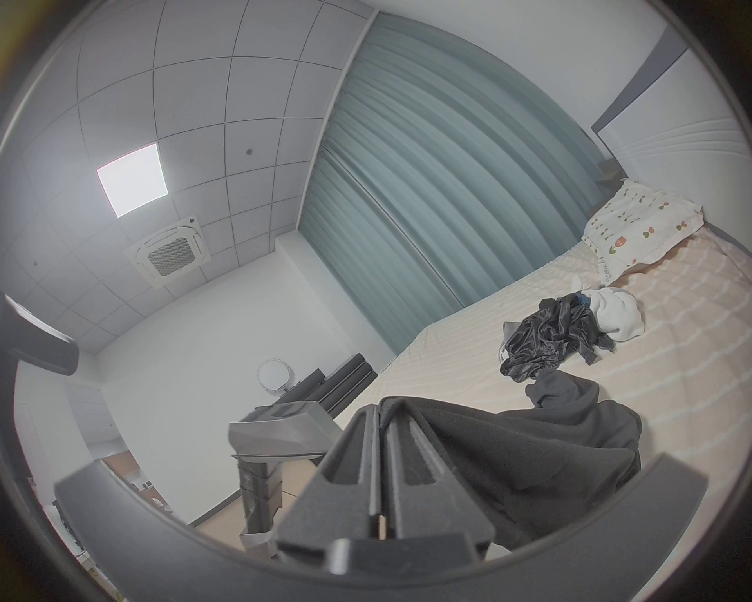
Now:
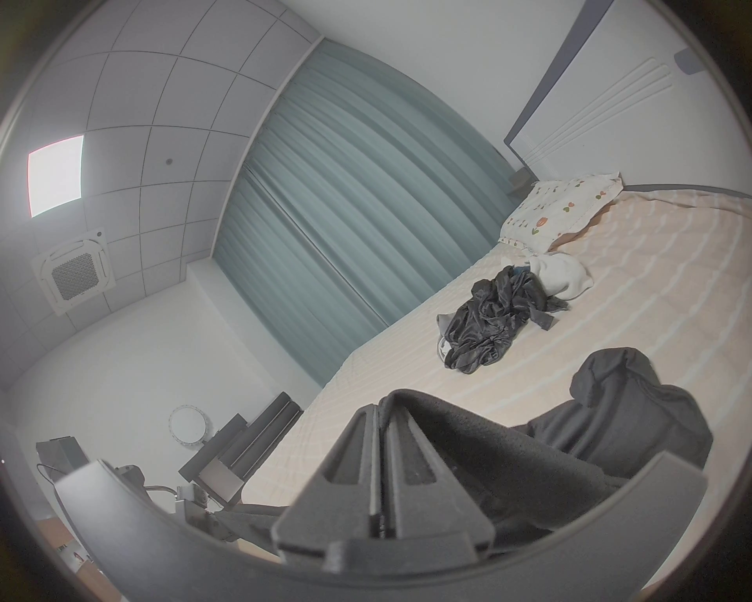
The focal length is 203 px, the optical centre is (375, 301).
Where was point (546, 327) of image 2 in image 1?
[589, 362]
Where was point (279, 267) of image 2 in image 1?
[362, 242]
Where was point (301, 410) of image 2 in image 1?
[374, 373]
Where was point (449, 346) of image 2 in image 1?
[507, 354]
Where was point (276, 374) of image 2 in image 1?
[354, 337]
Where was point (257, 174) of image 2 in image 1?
[335, 153]
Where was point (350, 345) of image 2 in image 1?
[425, 319]
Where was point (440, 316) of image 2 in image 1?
[506, 323]
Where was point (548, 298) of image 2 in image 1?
[600, 334]
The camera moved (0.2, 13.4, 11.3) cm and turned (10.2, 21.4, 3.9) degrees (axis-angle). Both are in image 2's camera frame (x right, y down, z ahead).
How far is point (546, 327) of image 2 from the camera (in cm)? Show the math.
Match in image 1: (589, 362)
Lens distortion: too large to triangulate
Estimated depth: about 36.3 cm
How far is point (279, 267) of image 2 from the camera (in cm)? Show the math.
Match in image 1: (362, 242)
Lens distortion: small
Corrected for the turn = (362, 242) rotated by (-10.2, -21.4, -3.9) degrees = (279, 280)
Parallax in y = 280 - 267 = 13 px
Pixels from centre = 280 - 301 = -21 px
Depth = (focal length * move down - pixels from centre * move ahead) / parallax = (203 * 13.4 - (-21) * 11.3) / 13 = (2720.2 - (-237.3)) / 13 = 2957.5 / 13 = 227.5 cm
